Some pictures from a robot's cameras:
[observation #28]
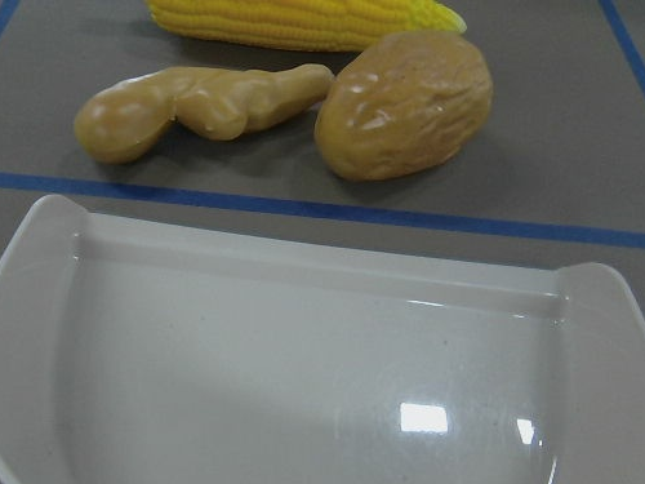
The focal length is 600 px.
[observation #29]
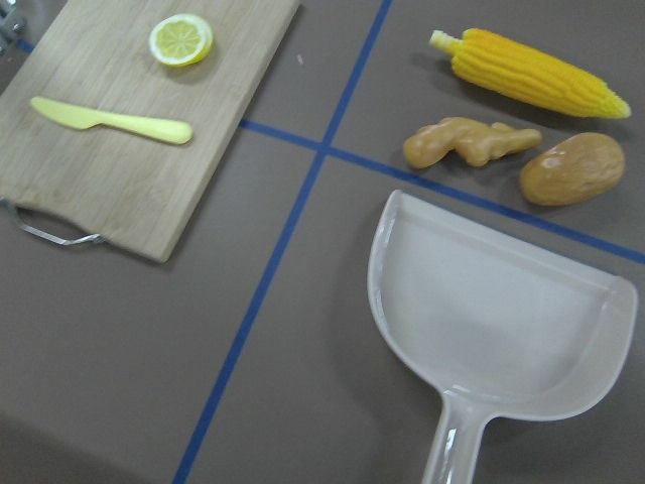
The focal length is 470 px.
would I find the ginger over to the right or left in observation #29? Right
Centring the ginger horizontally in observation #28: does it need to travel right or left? Right
